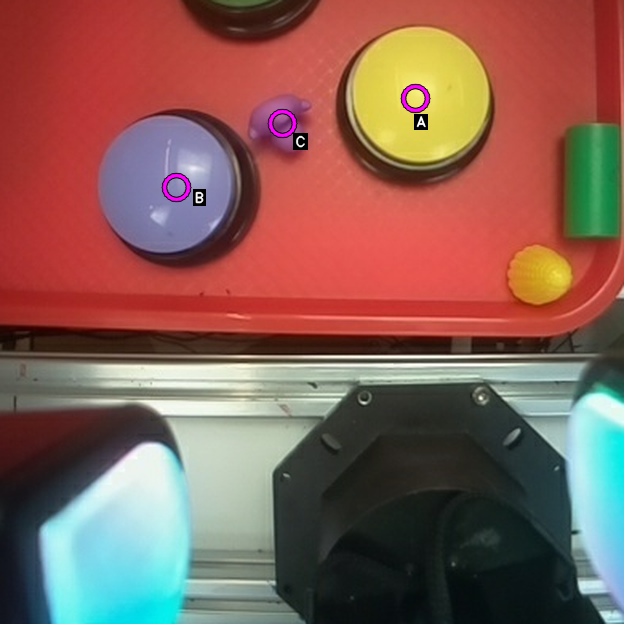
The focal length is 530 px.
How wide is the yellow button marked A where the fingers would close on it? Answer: 7.3 centimeters
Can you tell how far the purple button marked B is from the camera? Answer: 26.5 centimeters
